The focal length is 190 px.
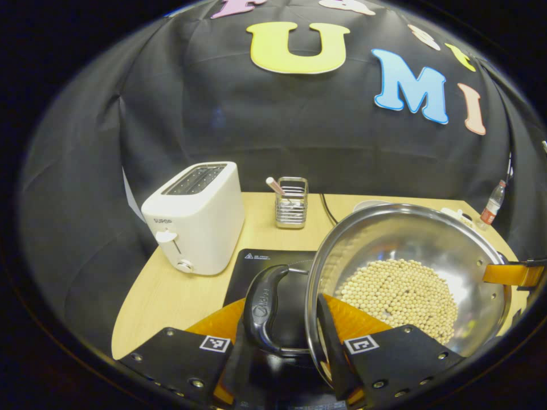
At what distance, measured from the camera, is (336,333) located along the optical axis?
0.067 m

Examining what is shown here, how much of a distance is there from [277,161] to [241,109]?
0.230 meters

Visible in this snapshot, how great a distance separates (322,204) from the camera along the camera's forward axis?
0.564m

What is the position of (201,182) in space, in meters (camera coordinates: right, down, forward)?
(-0.134, -0.048, 0.319)

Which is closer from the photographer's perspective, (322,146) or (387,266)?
(387,266)

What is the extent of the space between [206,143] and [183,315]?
551 mm

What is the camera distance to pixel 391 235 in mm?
196

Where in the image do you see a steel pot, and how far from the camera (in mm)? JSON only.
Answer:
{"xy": [409, 240], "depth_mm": 192}

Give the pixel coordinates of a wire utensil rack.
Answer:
(291, 202)

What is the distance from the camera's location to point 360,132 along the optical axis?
0.504 metres

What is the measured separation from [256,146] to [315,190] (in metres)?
0.274

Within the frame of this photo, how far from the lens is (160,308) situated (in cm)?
23.9

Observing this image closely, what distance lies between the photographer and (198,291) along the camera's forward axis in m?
0.289

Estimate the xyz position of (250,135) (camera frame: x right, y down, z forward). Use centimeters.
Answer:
(-7.6, -24.9, 53.4)

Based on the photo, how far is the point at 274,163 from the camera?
1.928ft

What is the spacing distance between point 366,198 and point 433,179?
1.217 ft

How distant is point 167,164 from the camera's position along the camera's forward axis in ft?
1.928

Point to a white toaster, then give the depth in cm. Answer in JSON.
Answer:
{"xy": [193, 216], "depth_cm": 24.2}

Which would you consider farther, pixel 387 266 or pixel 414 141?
pixel 414 141

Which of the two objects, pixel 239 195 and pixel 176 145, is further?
pixel 176 145

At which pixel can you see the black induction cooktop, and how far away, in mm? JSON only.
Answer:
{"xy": [261, 261], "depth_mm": 290}
